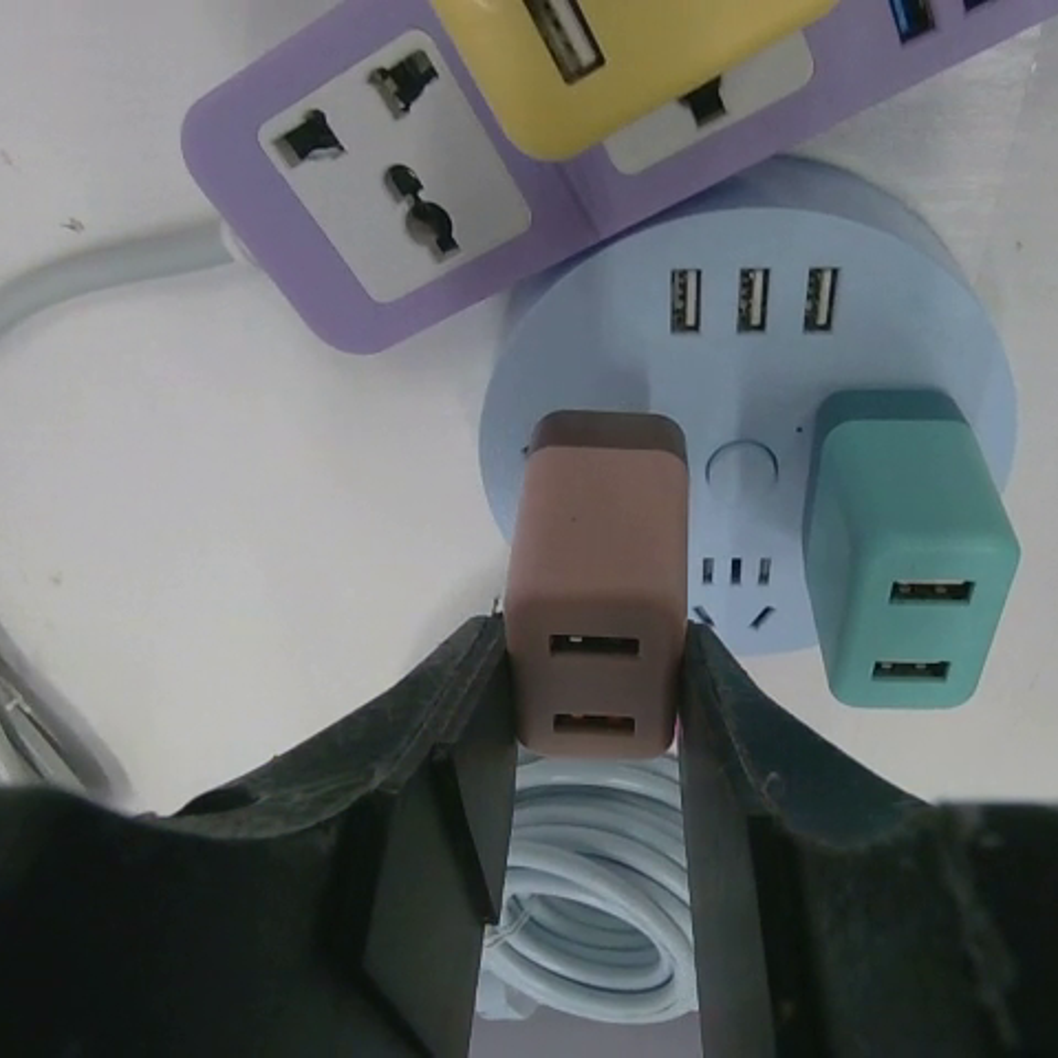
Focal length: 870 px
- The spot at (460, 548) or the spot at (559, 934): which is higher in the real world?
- The spot at (559, 934) is higher.
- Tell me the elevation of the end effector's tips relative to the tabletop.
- The tips are 72 mm up.
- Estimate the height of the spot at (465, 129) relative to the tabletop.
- It's 30 mm up.
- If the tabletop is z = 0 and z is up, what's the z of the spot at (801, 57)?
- It's 31 mm up.
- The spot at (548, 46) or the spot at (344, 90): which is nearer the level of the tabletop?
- It's the spot at (344, 90).
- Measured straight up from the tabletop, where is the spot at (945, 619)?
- It's 73 mm up.
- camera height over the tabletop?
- It's 177 mm up.
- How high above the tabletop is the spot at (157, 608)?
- It's 0 mm up.
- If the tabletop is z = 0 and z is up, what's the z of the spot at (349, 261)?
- Its height is 30 mm.
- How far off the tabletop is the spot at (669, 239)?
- Its height is 27 mm.
